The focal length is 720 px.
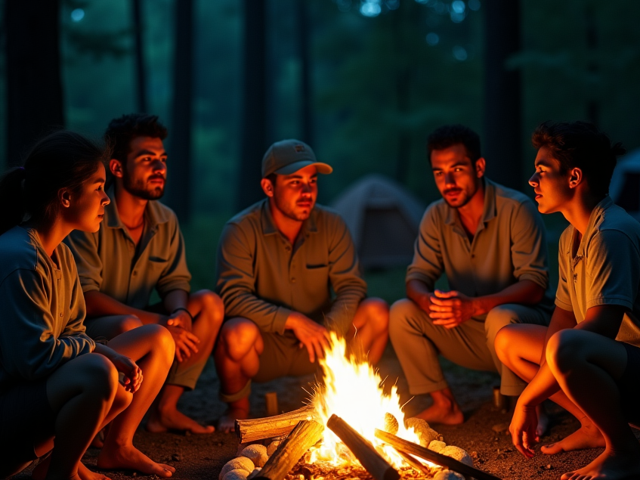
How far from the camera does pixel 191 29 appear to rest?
53.5ft

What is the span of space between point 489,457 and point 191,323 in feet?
6.28

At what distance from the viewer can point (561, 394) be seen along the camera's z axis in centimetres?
381

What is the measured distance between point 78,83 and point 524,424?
39235 mm

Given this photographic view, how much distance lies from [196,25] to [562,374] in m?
33.6

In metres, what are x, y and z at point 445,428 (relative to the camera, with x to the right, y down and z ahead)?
(0.78, 1.17, 4.44)

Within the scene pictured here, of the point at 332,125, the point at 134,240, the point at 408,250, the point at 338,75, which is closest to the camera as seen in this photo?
the point at 134,240

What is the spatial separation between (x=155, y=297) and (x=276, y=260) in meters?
4.75

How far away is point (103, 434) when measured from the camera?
411 cm

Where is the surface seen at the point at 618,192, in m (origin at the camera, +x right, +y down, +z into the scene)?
(6.20, -0.99, 14.91)

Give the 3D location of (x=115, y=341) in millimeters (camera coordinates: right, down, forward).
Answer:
(-1036, 514, 3631)

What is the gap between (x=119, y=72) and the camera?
136 ft

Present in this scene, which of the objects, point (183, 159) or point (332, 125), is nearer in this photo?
point (183, 159)

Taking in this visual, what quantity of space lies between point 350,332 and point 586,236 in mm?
1779

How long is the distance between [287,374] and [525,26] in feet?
63.4

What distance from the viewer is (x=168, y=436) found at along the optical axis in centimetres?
439

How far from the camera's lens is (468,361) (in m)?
4.66

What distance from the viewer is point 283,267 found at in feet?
15.8

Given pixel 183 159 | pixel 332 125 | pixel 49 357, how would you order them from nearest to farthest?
1. pixel 49 357
2. pixel 183 159
3. pixel 332 125

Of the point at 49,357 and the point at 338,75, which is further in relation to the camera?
the point at 338,75

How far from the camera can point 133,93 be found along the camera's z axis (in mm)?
40093

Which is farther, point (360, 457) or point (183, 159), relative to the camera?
point (183, 159)

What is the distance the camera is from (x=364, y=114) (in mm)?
23346
